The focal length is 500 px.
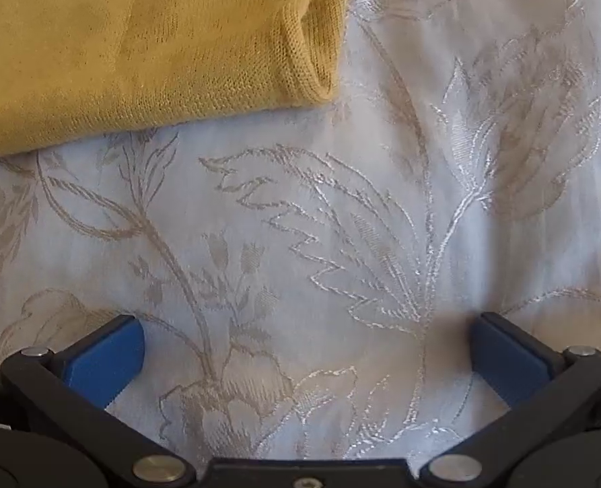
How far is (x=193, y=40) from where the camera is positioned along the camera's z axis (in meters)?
0.16

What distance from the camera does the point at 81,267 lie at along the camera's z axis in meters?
0.15

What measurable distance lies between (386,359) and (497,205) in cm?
4.9

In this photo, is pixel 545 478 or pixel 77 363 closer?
pixel 545 478

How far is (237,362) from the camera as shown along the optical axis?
0.13m

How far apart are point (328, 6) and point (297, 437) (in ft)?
0.43

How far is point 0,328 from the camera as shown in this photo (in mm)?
155

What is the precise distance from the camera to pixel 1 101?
0.588ft

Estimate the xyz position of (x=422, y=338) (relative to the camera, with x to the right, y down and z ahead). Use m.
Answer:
(0.030, 0.024, 0.120)

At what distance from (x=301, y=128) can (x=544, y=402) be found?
0.10 meters

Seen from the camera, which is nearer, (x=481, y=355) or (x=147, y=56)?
(x=481, y=355)

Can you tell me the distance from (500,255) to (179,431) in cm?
9.7

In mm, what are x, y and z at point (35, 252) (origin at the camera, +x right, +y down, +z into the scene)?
(-92, 4, 157)

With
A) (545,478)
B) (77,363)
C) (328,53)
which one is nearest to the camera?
(545,478)

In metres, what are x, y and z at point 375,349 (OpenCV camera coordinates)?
(0.018, 0.026, 0.122)

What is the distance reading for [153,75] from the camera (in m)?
0.15

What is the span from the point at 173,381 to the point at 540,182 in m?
0.11

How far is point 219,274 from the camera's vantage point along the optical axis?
0.13 meters

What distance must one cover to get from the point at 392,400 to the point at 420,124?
0.244 ft

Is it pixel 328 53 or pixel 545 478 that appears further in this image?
pixel 328 53

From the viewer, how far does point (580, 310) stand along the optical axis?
111 mm

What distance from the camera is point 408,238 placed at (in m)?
0.13

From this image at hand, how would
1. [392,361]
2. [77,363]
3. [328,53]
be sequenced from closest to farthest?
1. [77,363]
2. [392,361]
3. [328,53]
